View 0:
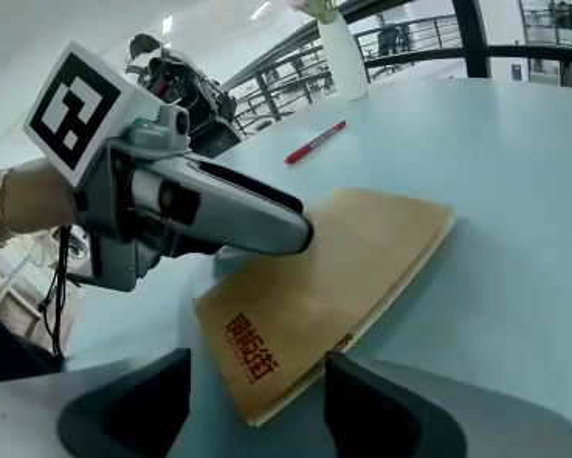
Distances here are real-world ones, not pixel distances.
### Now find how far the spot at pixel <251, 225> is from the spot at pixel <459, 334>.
123 millimetres

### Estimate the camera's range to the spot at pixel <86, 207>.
110 millimetres

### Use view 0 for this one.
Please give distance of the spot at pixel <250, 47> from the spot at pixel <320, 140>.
6211 millimetres

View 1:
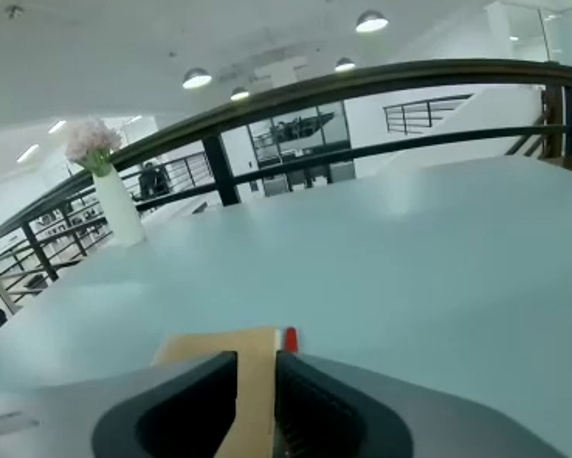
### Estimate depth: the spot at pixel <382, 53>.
5027 millimetres

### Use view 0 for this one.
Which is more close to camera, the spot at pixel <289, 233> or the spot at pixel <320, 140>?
the spot at pixel <289, 233>

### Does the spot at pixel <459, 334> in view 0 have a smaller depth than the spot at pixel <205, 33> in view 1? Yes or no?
yes

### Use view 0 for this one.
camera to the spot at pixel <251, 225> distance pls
124 millimetres

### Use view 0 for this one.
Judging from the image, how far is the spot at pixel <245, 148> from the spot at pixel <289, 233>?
482 millimetres

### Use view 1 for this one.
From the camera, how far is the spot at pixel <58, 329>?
242 millimetres

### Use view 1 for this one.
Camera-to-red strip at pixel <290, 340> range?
182 millimetres

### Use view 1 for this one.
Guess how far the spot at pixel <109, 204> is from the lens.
464 millimetres

